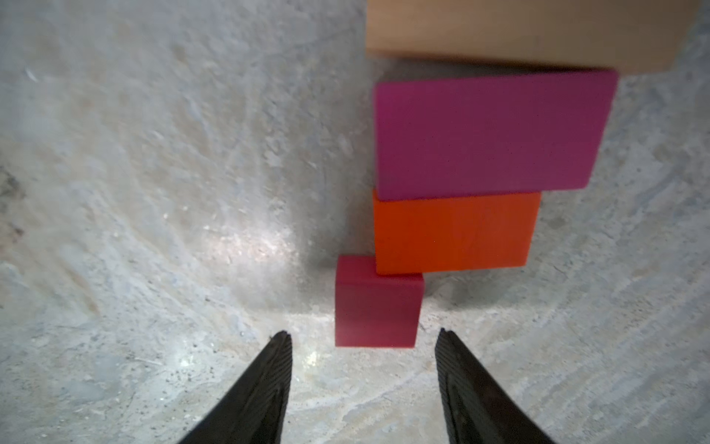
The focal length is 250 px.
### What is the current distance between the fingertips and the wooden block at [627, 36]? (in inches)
4.7

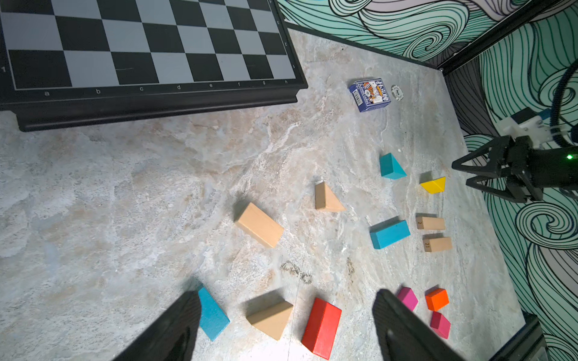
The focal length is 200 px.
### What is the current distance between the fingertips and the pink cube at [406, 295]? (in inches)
14.3

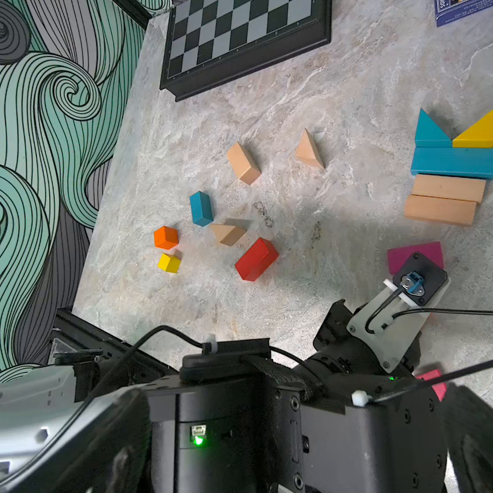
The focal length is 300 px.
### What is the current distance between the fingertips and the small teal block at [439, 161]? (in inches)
14.0

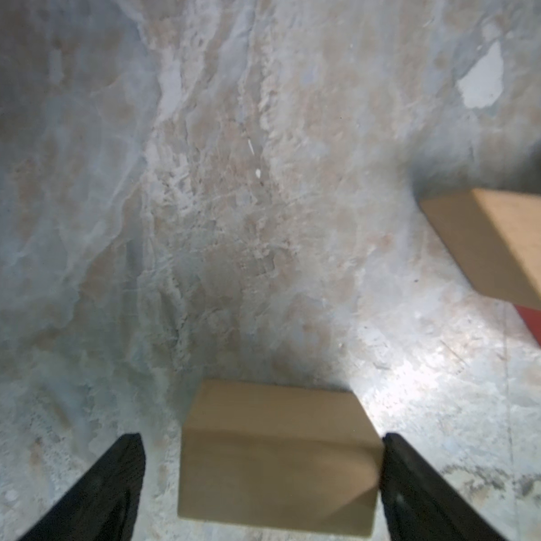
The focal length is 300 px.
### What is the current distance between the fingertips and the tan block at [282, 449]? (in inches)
0.5

